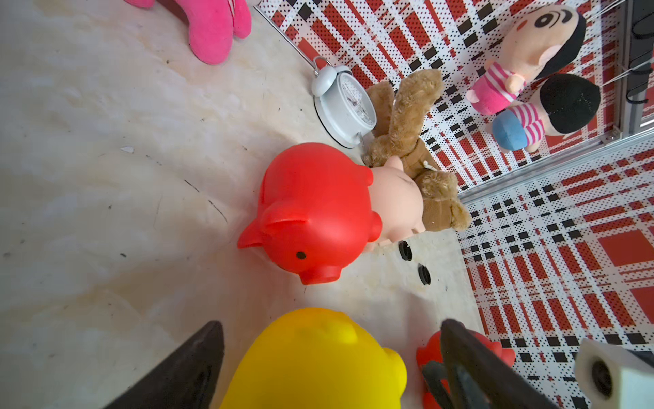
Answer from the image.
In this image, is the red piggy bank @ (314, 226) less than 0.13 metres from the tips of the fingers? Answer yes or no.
yes
